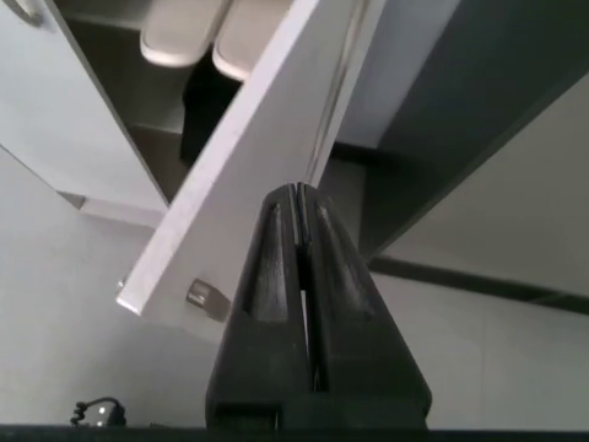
depth at the point at (x=117, y=203) = 92 centimetres
the point at (x=439, y=397) compared to the point at (x=342, y=158), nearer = The point at (x=439, y=397)
shallower of the point at (x=193, y=411) and the point at (x=174, y=98) = The point at (x=174, y=98)
